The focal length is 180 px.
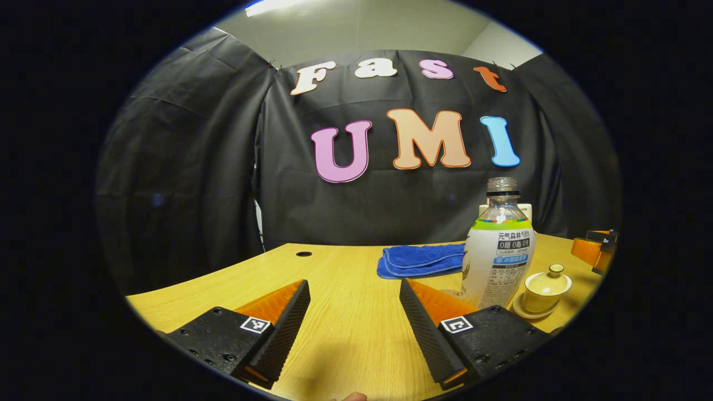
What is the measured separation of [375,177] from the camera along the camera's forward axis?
2.407 feet

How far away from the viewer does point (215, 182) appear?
659mm

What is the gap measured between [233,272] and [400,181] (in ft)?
2.277

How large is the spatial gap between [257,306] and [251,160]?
37.82 inches

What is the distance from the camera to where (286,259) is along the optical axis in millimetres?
483

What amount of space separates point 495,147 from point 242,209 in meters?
1.287

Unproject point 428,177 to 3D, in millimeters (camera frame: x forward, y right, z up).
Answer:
(708, 306, 121)

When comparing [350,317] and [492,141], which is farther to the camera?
[492,141]

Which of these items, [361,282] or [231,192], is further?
[231,192]

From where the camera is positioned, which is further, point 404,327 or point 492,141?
point 492,141

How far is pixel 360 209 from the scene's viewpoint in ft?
2.433

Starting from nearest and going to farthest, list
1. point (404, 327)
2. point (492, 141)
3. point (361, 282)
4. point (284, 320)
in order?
point (284, 320) → point (404, 327) → point (361, 282) → point (492, 141)

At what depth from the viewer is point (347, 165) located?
0.760 metres

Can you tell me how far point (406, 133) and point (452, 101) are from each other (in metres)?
0.381

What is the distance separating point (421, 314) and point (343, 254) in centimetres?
50.3

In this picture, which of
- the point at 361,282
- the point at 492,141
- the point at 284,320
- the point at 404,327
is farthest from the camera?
the point at 492,141

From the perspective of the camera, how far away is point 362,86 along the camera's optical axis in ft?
2.523

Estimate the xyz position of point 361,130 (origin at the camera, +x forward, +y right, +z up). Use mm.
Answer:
(744, 23, 371)

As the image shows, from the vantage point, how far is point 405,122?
699 millimetres

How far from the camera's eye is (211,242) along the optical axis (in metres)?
0.629

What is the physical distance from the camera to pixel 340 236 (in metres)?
0.751

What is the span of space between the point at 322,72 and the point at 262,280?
1.255m

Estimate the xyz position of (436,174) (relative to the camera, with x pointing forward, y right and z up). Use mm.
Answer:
(701, 347, 138)
